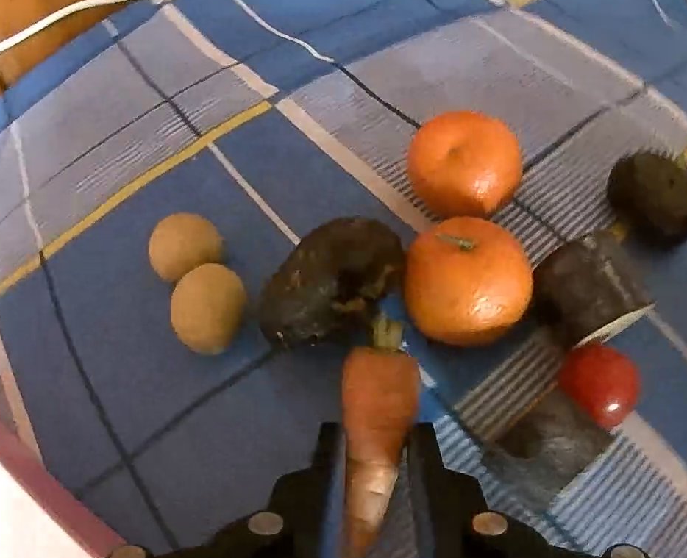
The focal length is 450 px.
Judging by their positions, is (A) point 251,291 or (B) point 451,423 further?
(A) point 251,291

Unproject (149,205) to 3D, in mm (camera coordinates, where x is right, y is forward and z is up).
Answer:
(-85, 184, 33)

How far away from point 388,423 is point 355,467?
0.046 feet

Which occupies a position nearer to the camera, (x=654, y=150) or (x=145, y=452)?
(x=145, y=452)

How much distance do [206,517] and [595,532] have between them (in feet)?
0.388

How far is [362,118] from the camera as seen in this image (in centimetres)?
19.7

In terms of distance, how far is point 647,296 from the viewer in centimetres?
10.9

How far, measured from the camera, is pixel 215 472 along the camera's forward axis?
0.416 ft

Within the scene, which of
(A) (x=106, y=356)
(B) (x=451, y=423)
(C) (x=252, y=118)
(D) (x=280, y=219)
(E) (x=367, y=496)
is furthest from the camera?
(C) (x=252, y=118)

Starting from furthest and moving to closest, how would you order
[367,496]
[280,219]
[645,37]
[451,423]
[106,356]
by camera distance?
[645,37] > [280,219] > [106,356] > [451,423] > [367,496]

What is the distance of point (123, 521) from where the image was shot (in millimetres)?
119

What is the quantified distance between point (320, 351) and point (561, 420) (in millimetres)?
78

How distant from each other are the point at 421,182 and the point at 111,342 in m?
0.126

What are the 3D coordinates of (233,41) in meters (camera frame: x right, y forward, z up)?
(-0.068, 0.243, 0.145)

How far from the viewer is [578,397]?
0.358ft

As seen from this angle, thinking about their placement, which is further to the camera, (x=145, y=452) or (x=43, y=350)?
(x=43, y=350)

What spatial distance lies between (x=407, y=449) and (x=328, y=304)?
0.044 metres

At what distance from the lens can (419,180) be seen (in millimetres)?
151

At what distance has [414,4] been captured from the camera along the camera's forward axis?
250 millimetres

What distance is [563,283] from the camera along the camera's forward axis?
0.117m

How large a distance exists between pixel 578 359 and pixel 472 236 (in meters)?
0.047

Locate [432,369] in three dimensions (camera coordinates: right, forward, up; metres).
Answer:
(0.028, 0.137, -0.028)

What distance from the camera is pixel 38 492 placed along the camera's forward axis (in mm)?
100
